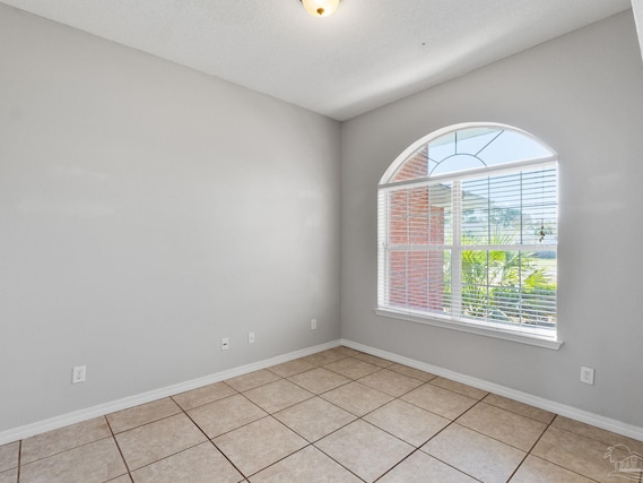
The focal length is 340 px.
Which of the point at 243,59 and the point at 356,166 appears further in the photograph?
the point at 356,166

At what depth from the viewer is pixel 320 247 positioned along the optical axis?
13.1 feet

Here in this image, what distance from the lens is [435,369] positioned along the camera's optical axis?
3.31 metres

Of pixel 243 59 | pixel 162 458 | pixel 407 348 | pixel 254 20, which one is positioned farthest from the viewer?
pixel 407 348

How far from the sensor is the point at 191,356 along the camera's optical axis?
290 cm

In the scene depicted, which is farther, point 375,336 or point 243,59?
point 375,336

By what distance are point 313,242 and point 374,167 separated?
109cm

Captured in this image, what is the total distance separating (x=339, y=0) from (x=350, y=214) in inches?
91.5

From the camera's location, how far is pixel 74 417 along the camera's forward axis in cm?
228

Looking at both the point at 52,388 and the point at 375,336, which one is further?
the point at 375,336

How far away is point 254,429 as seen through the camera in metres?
2.29

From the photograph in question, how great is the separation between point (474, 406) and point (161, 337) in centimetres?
254

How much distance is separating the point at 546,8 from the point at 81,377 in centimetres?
400

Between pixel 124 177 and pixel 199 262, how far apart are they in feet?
2.99

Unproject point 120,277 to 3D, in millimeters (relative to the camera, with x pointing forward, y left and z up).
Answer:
(2513, 1534, -275)

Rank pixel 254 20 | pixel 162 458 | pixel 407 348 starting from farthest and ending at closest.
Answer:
pixel 407 348 → pixel 254 20 → pixel 162 458

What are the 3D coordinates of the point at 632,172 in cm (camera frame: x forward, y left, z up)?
(229, -201, 45)

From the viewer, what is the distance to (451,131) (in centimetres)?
333

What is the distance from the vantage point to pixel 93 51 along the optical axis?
240 cm

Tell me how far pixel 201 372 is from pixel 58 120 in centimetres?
225

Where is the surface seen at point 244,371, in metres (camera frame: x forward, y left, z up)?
(3.26, 0.75, -1.26)

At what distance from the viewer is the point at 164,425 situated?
229 centimetres

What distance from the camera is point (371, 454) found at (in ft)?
6.76
